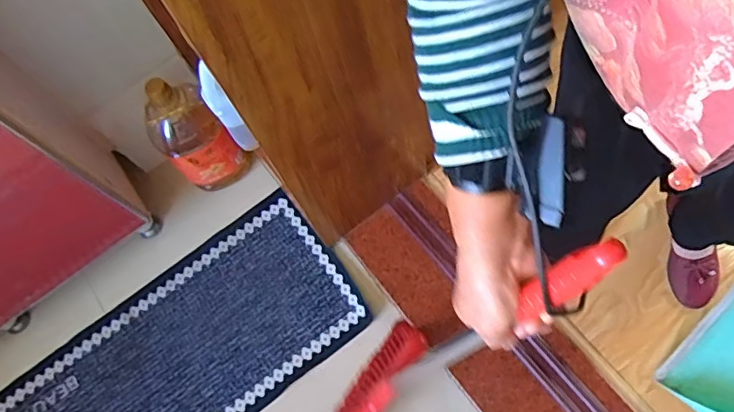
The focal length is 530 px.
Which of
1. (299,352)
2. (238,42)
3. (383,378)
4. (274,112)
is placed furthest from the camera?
(299,352)

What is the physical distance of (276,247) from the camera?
120.5 cm

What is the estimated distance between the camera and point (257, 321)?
1148mm

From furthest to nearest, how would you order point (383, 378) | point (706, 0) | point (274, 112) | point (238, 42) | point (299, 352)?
point (299, 352)
point (383, 378)
point (274, 112)
point (238, 42)
point (706, 0)

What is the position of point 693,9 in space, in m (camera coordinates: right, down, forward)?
(0.114, -0.069, 0.184)

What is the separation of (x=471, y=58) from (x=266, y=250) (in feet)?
3.096

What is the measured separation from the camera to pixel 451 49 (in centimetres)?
33.4

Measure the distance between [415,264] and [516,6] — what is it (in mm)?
829

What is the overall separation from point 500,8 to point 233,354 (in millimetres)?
990

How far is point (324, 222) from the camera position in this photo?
1.091m

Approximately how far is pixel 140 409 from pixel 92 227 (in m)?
0.614

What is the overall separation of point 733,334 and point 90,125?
1.315 meters

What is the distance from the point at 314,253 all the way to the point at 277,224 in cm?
11.7

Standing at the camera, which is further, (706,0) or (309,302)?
(309,302)

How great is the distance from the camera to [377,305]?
3.713 ft

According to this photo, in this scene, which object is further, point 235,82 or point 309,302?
point 309,302

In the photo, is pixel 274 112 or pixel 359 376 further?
pixel 359 376

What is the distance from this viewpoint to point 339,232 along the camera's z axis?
1170mm

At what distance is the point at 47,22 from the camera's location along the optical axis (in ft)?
2.985

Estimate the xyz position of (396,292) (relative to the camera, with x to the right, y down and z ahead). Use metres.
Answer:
(0.063, 0.187, 1.129)

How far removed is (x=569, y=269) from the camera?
0.332 meters

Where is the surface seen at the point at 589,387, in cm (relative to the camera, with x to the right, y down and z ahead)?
(42.1, 34.4, 99.8)

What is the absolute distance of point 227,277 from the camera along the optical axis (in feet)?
3.909
